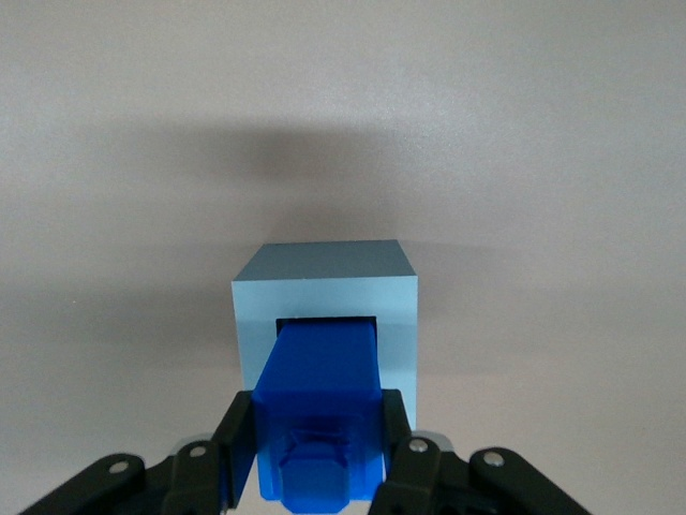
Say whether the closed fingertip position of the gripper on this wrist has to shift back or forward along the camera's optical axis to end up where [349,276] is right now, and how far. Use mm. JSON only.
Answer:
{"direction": "forward", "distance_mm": 47}

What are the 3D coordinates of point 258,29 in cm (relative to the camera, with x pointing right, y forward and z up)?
(-5.3, 24.3, 13.5)

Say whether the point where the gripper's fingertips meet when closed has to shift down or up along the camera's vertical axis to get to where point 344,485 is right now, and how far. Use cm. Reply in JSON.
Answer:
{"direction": "down", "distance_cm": 2.1}

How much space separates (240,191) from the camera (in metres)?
0.266

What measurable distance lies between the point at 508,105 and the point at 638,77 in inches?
3.16

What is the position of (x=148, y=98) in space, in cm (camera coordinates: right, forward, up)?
(-12.2, 25.2, 9.8)

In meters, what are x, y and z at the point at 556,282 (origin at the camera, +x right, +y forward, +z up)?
(0.144, 0.284, -0.017)

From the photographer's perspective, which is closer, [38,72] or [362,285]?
[362,285]

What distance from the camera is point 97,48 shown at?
9.63 inches

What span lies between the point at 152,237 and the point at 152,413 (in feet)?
0.445

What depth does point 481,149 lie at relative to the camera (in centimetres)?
26.1

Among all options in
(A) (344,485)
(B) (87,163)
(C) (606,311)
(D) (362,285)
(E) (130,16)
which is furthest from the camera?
(C) (606,311)

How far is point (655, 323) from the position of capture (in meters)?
0.292

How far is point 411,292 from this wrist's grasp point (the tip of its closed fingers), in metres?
0.071

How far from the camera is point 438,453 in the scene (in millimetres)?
103

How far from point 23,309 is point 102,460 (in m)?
0.248

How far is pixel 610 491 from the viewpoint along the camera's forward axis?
32.7 centimetres

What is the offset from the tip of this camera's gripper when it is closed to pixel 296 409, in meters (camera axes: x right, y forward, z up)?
(-0.008, -0.010, 0.000)

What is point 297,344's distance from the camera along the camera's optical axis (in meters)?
0.185

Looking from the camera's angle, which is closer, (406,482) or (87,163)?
(406,482)

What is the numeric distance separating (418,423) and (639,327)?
17.3 centimetres

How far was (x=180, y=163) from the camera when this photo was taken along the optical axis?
0.262 m

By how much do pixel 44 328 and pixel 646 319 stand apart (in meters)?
0.428

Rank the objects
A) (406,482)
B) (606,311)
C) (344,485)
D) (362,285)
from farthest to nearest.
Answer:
(606,311)
(362,285)
(344,485)
(406,482)

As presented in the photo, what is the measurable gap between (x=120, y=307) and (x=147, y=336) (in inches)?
1.07

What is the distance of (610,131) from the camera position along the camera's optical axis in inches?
10.18

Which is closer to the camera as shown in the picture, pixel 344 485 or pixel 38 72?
pixel 344 485
